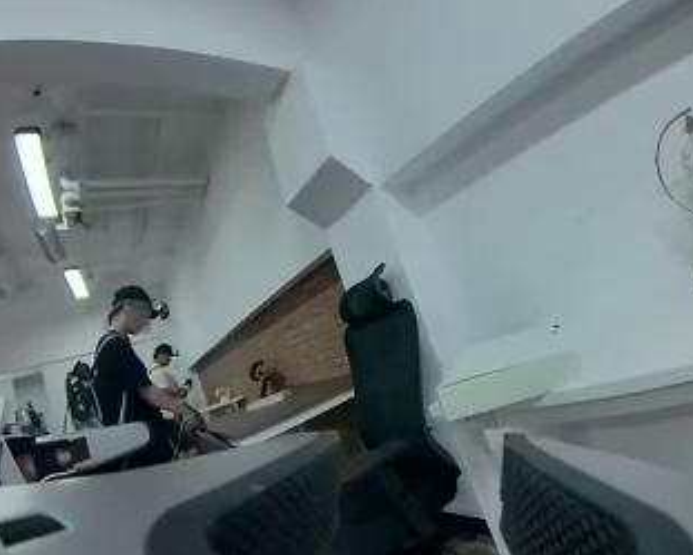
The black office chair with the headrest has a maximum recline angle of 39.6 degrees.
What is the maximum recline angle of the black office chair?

39.6 degrees

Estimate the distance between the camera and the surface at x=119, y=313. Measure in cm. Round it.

about 190 centimeters

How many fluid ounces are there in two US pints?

32 US fluid ounces

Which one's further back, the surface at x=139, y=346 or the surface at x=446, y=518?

the surface at x=139, y=346

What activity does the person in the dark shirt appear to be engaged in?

Handling items at a counter

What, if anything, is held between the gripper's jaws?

The gripper does not appear to be holding anything.

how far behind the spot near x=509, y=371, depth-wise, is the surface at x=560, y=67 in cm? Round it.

about 28 centimeters

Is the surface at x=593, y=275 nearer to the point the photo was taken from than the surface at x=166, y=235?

yes

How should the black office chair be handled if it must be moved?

Push it slowly by a firm part such as the backrest, keeping it from striking the nearby furniture.

